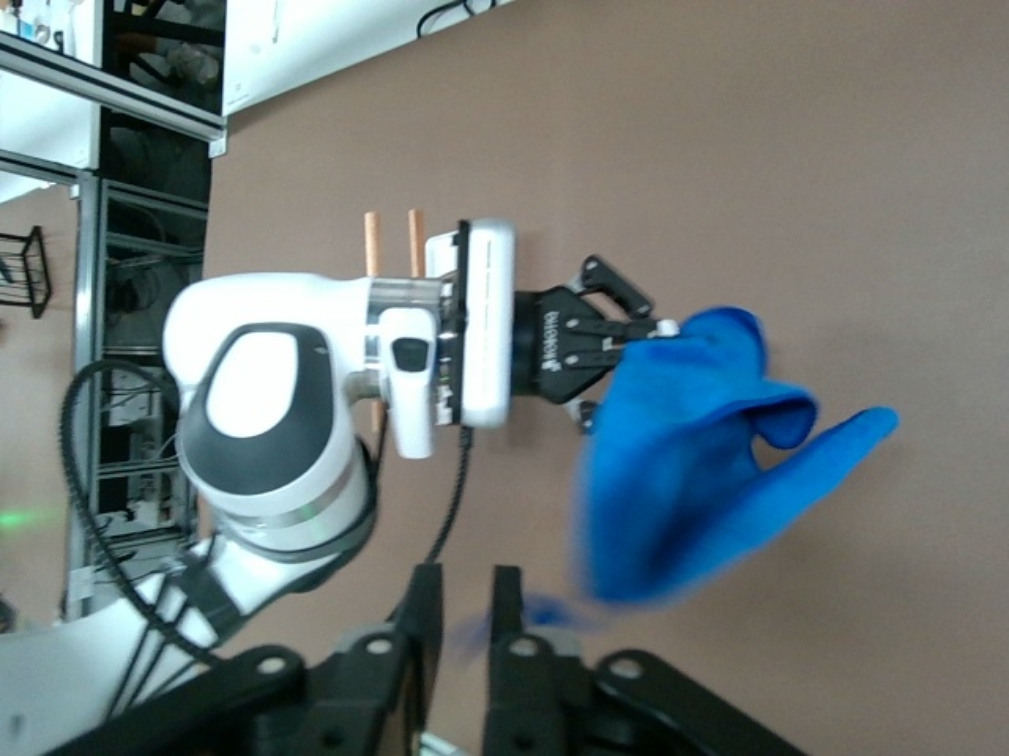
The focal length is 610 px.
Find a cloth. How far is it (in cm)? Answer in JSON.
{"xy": [678, 500], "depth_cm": 30.7}
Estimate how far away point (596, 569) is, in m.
0.289
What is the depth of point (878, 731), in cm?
49.7
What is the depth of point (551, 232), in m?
0.703
